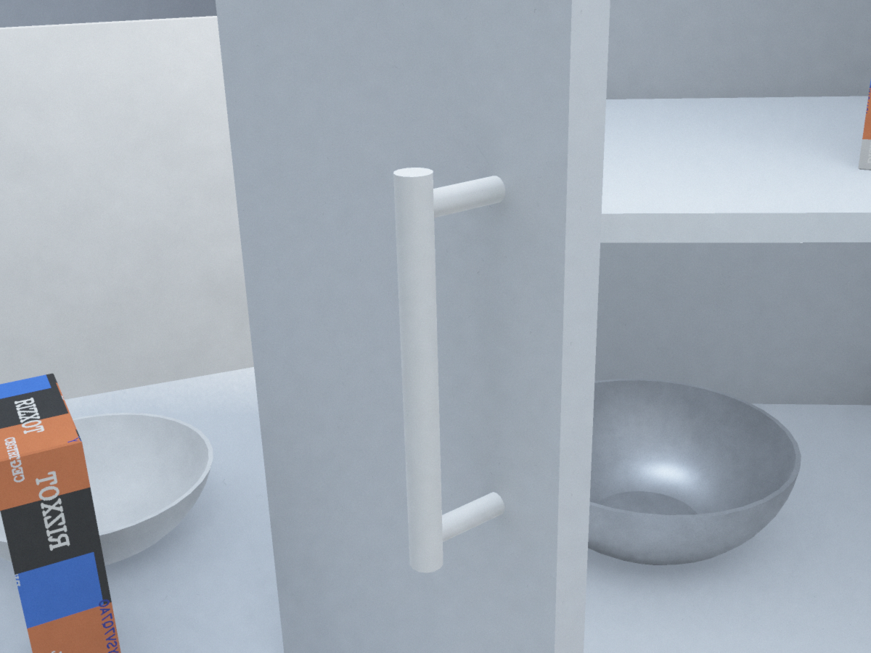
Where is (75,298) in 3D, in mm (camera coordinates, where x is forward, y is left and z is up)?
(1073, 397, 31)

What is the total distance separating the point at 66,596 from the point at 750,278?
0.534 m

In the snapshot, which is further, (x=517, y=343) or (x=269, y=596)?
(x=269, y=596)

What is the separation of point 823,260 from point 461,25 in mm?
546

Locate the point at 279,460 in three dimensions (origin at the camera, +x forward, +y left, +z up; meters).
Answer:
(0.464, 0.074, -0.064)

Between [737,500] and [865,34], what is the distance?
337 millimetres

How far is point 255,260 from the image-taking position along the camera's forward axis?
0.429 metres

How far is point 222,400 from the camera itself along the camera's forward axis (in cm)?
85.2

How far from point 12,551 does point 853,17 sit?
623mm

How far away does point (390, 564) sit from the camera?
40.0cm

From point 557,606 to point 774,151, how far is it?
0.326 metres

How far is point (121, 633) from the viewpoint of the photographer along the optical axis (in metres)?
0.571

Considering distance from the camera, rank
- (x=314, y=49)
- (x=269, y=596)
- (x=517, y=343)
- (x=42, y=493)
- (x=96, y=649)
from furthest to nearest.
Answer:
(x=269, y=596)
(x=96, y=649)
(x=42, y=493)
(x=314, y=49)
(x=517, y=343)

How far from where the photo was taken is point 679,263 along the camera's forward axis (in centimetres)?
75.2

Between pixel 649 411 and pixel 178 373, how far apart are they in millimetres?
643

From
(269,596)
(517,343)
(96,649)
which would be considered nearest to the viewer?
(517,343)

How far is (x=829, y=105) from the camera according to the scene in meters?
0.664

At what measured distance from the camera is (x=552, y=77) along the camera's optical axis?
0.843 feet

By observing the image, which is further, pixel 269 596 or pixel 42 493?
pixel 269 596

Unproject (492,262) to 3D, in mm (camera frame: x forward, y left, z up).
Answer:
(297, -17, 20)

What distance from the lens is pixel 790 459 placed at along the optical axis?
599mm

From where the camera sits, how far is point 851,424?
2.480ft
